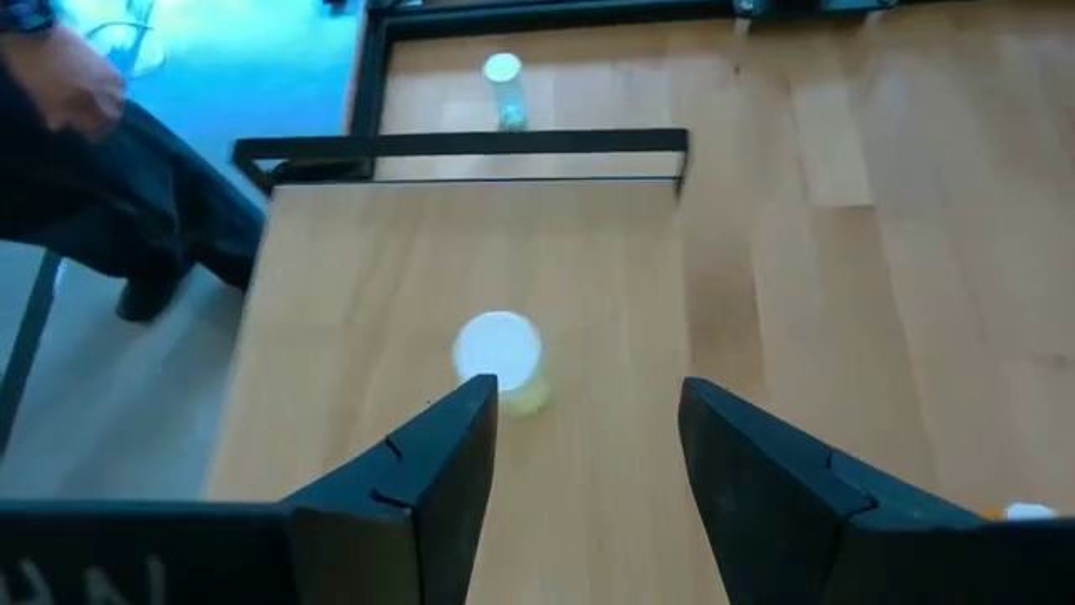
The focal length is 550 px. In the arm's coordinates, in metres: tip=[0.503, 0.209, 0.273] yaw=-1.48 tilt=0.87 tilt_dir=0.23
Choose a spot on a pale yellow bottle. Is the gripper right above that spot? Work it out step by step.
Pale yellow bottle: at (503, 360)
Going straight down, the gripper lands at: (619, 503)
Offset right in the picture ≈ -0.032 m
Offset up in the picture ≈ 0.033 m
Picture right, in the arm's axes = (cos(yaw), sin(yaw)) = (cos(-1.48), sin(-1.48)) = (0.091, -0.996)
Picture up, in the arm's axes = (-sin(yaw), cos(yaw)) = (0.996, 0.091)
Move = offset right × picture right + offset up × picture up = -0.032 × (0.091, -0.996) + 0.033 × (0.996, 0.091) = (0.030, 0.035) m
Goal = tip + move = (0.503, 0.209) + (0.030, 0.035) = (0.533, 0.244) m
Distance to move = √(0.030² + 0.035²) = 0.046 m
Lined up (within 0.02 m)? 0.046 ≥ 0.02, so no
